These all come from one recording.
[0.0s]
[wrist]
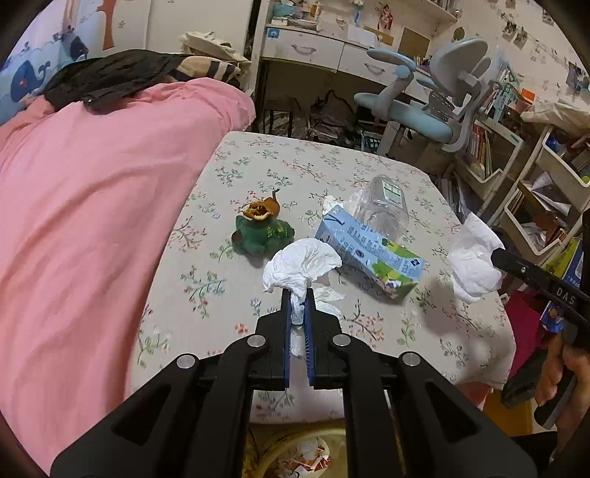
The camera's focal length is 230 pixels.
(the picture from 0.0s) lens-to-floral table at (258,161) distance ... 0.379 meters
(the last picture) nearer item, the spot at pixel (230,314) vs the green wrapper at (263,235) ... The spot at pixel (230,314)
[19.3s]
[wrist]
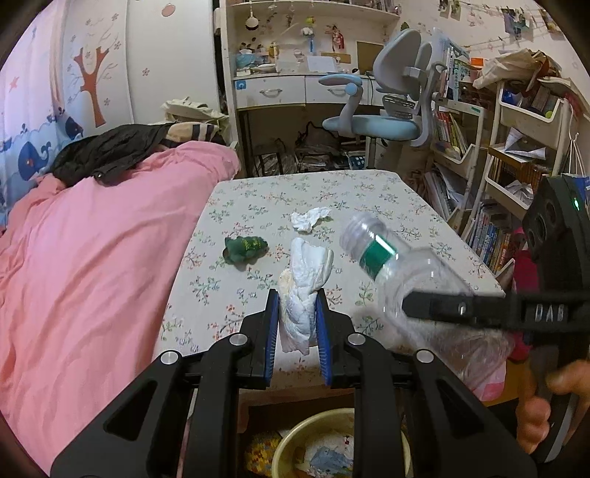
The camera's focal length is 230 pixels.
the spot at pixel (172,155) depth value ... 0.681 meters
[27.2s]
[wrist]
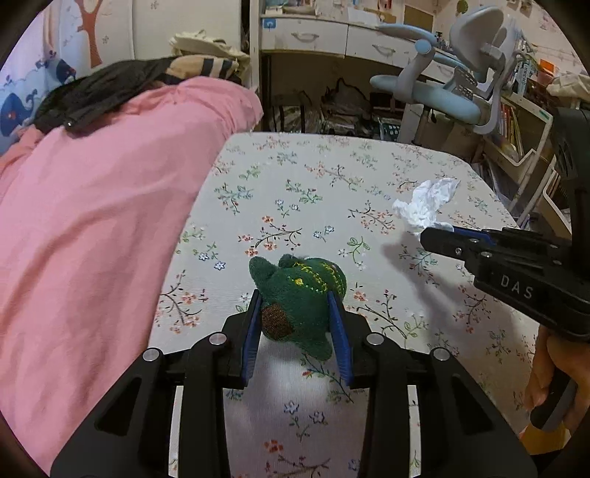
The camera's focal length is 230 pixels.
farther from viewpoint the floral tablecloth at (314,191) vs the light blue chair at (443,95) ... The light blue chair
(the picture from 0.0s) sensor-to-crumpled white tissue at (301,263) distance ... 0.143 meters
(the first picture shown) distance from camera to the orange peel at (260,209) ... 0.240 meters
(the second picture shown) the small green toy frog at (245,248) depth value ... 0.324 meters
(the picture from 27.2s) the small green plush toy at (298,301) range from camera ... 0.103 meters
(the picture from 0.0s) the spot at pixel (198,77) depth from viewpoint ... 0.558 meters
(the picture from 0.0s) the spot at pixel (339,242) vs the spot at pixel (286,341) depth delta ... 0.140 meters
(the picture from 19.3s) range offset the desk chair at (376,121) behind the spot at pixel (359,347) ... 0.677 meters
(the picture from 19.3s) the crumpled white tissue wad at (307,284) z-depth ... 0.113 meters
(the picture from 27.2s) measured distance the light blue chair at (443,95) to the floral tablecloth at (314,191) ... 0.605 meters
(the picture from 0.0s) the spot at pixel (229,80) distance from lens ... 0.663 meters
